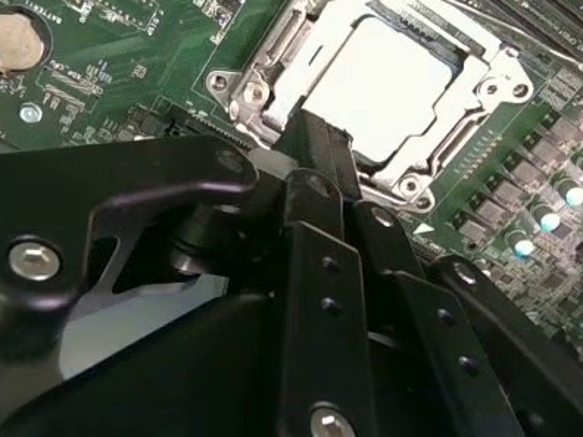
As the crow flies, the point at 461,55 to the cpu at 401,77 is 0.023 m.
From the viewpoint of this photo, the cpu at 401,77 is 0.202 m away.
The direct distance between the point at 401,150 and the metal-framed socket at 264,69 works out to 0.060 m.
